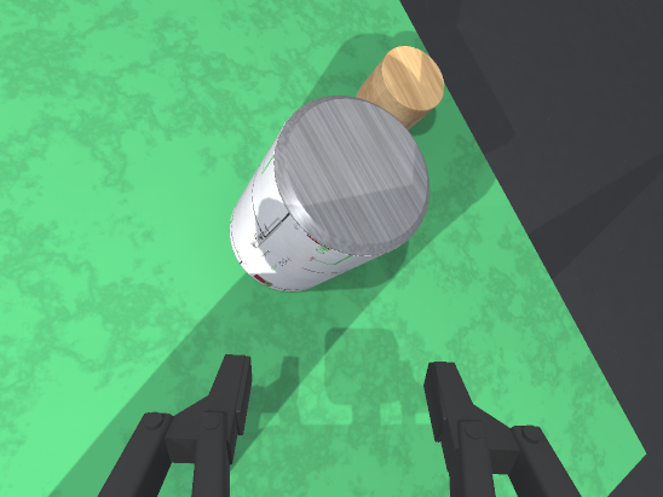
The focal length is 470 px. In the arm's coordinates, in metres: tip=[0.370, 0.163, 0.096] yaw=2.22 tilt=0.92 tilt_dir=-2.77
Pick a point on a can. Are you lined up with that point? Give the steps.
Can: at (329, 195)
Spot straight below the gripper: (246, 369)
Offset right in the image ≈ 0.006 m
Offset up in the image ≈ 0.069 m
Image right, in the arm's axes = (cos(yaw), sin(yaw)) = (cos(2.22), sin(2.22)) = (-0.605, 0.797)
Image up, in the arm's axes = (-sin(yaw), cos(yaw)) = (-0.797, -0.605)
Move = offset right · image right + offset up · image up = 0.006 · (-0.605, 0.797) + 0.069 · (-0.797, -0.605) = (-0.059, -0.037) m
New position = tip + move = (0.370, 0.163) + (-0.059, -0.037) = (0.311, 0.126) m
Length of the move = √((-0.059)² + (-0.037)²) = 0.070 m
Lined up (within 0.02 m)? 0.070 ≥ 0.02, so no
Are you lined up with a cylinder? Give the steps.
Cylinder: at (404, 85)
Spot straight below the gripper: (246, 369)
Offset right in the image ≈ 0.084 m
Offset up in the image ≈ 0.185 m
Image right, in the arm's axes = (cos(yaw), sin(yaw)) = (cos(2.22), sin(2.22)) = (-0.605, 0.797)
Image up, in the arm's axes = (-sin(yaw), cos(yaw)) = (-0.797, -0.605)
Move = offset right · image right + offset up · image up = 0.084 · (-0.605, 0.797) + 0.185 · (-0.797, -0.605) = (-0.198, -0.045) m
New position = tip + move = (0.370, 0.163) + (-0.198, -0.045) = (0.172, 0.118) m
Length of the move = √((-0.198)² + (-0.045)²) = 0.203 m
Lined up (within 0.02 m)? 0.203 ≥ 0.02, so no
